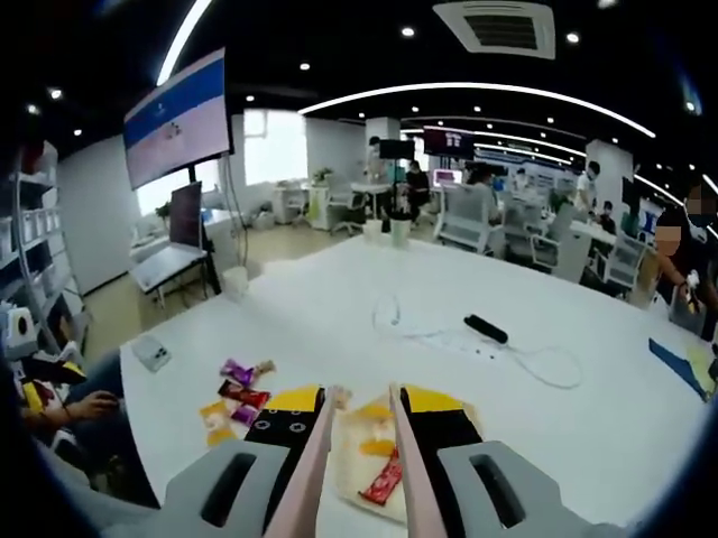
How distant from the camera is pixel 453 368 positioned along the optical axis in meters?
0.392

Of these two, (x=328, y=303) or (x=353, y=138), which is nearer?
(x=328, y=303)

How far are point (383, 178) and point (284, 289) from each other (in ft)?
12.862

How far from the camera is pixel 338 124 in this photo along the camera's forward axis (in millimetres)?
5223

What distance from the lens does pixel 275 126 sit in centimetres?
414.2

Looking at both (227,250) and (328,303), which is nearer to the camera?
(328,303)

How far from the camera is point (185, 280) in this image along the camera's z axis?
7.583 feet

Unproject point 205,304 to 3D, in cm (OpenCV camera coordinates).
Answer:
(-46.2, 7.9, 58.7)

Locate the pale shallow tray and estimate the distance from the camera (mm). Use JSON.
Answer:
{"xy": [350, 471], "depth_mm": 229}

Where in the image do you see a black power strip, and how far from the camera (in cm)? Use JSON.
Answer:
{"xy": [485, 327], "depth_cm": 47.2}

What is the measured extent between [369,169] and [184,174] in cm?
340.6

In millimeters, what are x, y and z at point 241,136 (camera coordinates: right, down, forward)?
(-2430, -2843, 3695)

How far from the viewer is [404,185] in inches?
153.63

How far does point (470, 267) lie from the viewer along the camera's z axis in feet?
2.586

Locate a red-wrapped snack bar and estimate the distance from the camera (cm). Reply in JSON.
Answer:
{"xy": [384, 480], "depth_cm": 20.9}

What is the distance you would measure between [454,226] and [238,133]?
443.6 centimetres

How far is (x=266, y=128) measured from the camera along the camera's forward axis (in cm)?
401.8

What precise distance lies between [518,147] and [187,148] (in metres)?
6.255

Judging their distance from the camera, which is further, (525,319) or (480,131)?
(480,131)

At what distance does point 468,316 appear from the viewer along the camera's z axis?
53.3cm

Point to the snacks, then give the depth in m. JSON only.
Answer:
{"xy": [239, 396], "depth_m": 0.317}
